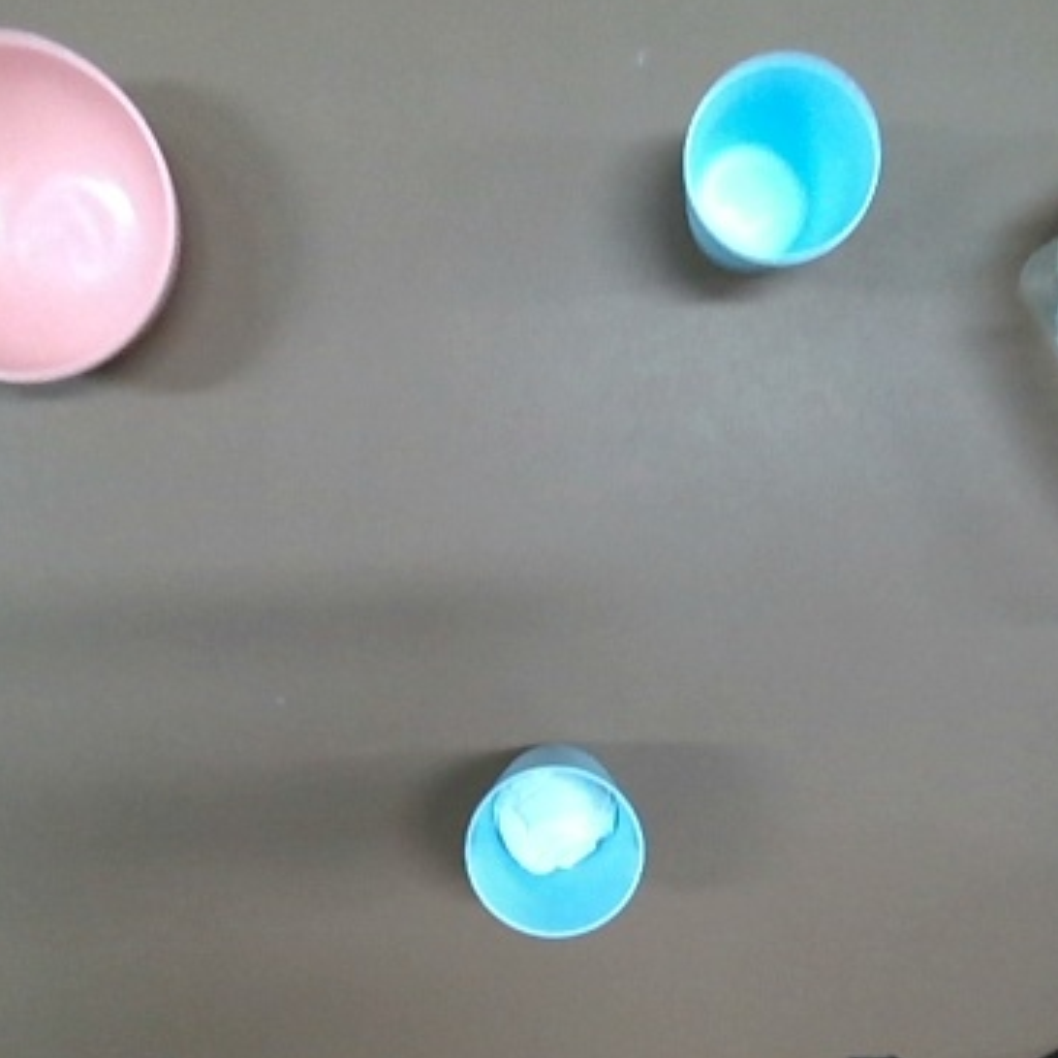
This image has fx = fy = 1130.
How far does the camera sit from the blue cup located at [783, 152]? 49.7 cm
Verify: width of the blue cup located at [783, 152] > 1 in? yes
